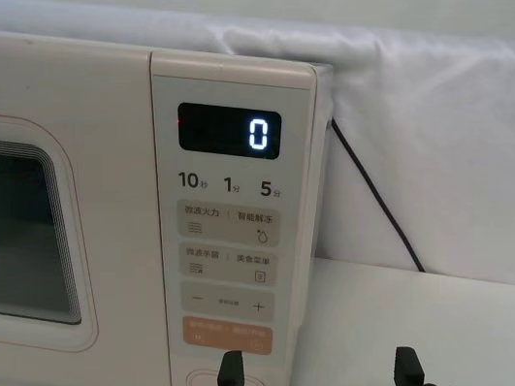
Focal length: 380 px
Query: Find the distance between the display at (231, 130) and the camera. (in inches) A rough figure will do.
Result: 8
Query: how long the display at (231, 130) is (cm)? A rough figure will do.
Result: 5
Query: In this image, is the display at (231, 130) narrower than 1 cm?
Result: Nope.
